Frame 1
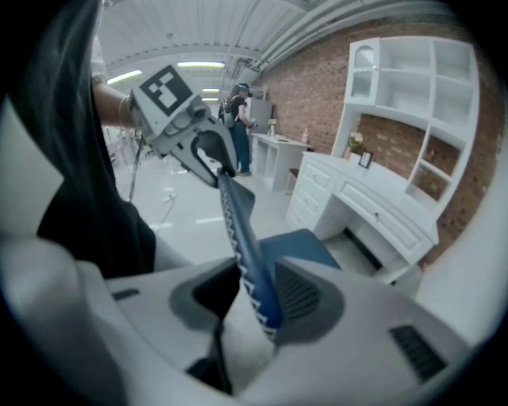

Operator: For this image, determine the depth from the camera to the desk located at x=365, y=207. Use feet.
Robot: around 1.7 feet
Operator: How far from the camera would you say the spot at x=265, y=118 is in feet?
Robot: around 8.0 feet
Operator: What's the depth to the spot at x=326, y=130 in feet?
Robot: around 4.3 feet
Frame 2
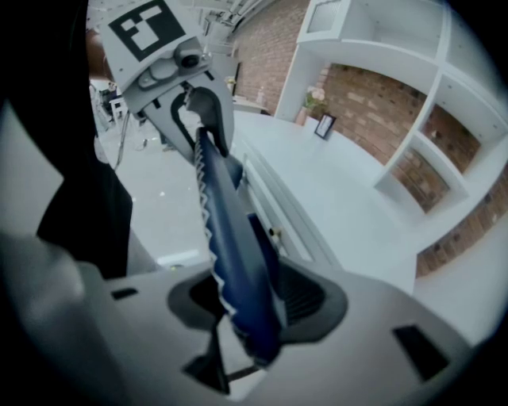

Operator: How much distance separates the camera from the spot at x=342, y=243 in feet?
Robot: around 0.5 feet
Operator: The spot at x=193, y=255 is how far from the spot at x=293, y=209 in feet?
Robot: around 2.7 feet
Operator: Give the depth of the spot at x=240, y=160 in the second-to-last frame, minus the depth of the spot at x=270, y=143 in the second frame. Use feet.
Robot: 5.4 feet
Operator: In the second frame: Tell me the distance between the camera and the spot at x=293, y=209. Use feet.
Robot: around 0.7 feet
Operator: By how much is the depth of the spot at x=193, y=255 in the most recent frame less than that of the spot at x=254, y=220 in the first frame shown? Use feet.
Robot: 1.7 feet
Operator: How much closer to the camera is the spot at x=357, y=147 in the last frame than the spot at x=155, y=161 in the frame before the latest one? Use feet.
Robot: 6.9 feet
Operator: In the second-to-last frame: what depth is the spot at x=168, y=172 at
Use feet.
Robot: around 6.7 feet
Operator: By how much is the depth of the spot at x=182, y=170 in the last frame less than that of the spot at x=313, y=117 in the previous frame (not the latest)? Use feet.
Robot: 0.7 feet
